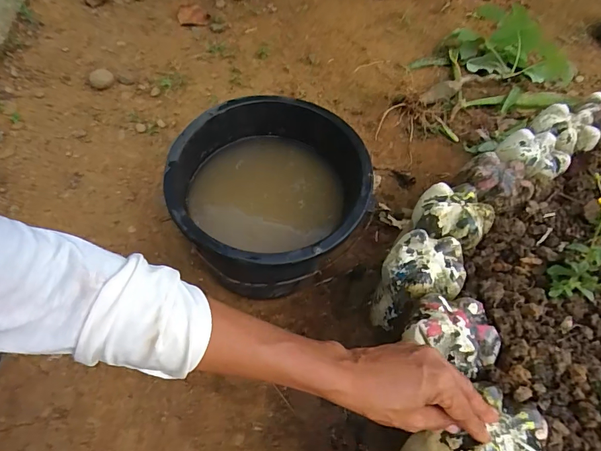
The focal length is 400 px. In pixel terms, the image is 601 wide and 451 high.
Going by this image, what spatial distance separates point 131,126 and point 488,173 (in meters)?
0.69

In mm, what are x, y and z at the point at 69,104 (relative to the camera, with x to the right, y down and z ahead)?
(-533, -278, 875)

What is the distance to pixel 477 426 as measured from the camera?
0.35 m

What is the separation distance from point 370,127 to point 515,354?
599mm

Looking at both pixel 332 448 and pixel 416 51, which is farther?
pixel 416 51

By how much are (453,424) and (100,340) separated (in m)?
0.31

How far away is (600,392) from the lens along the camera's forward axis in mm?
421

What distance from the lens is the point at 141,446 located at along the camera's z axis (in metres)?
0.51

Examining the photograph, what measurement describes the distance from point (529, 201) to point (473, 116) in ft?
1.50

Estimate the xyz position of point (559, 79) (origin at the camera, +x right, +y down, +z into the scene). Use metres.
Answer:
(0.652, -0.370, 1.086)

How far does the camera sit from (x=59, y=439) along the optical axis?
0.49 m

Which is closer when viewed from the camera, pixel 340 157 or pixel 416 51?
pixel 340 157

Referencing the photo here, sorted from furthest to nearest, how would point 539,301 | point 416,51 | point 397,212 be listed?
point 416,51, point 397,212, point 539,301

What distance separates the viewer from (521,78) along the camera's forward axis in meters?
1.08

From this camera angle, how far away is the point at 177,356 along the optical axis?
0.28 m

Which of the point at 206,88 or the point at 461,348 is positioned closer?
the point at 461,348

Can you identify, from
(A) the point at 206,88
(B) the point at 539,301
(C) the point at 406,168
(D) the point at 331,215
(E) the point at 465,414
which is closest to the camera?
(E) the point at 465,414

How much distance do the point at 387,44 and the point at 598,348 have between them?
92.8 cm

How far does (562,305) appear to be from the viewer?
47.8cm

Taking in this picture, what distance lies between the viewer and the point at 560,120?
659 millimetres

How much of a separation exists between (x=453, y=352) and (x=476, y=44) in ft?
3.06

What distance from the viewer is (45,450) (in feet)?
1.58

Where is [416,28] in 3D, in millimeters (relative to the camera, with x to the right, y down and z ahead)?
(317, -544, 1144)
